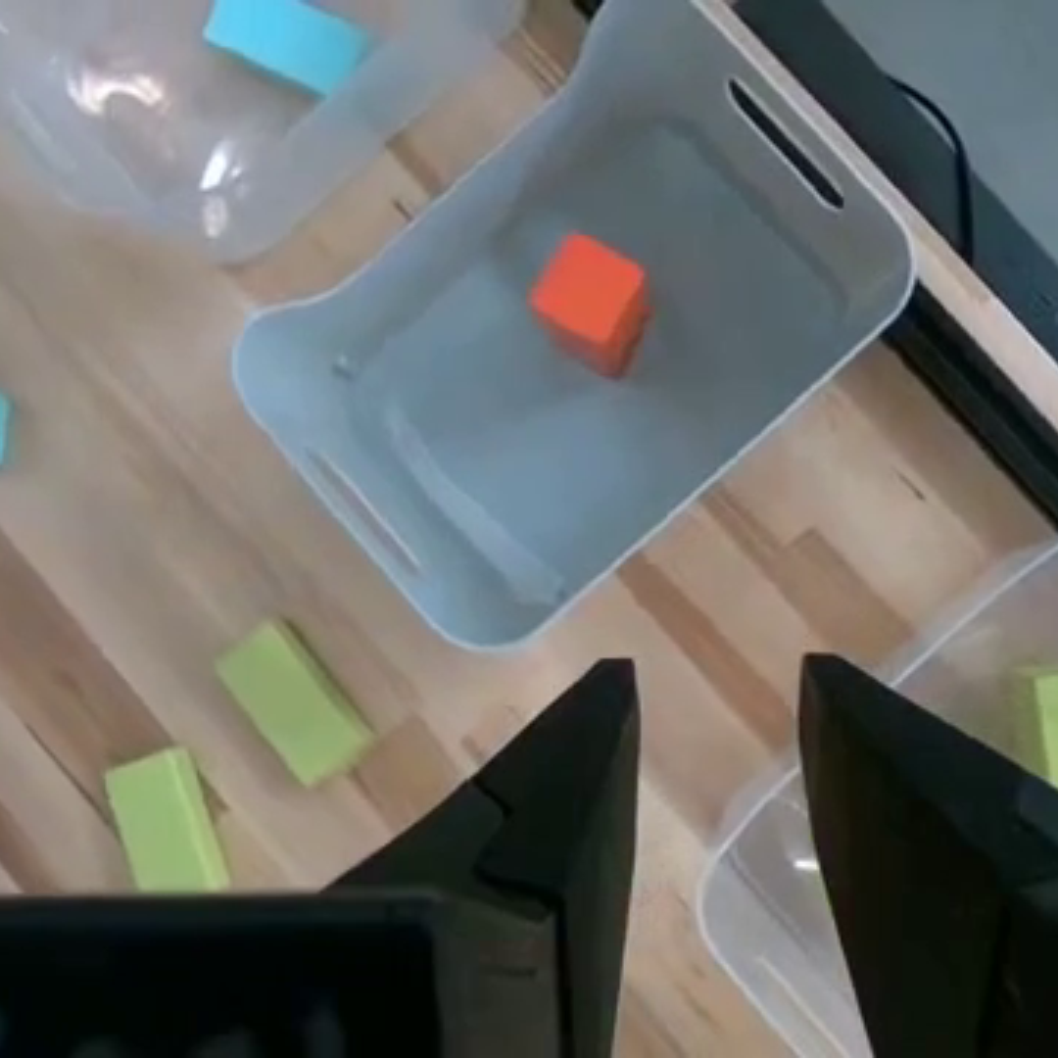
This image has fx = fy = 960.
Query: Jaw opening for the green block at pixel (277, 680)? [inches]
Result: I'd say 1.3 inches.
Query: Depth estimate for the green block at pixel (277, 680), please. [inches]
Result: Close to 14.8 inches.
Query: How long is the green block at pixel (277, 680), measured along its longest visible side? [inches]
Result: It comes to about 2.6 inches.
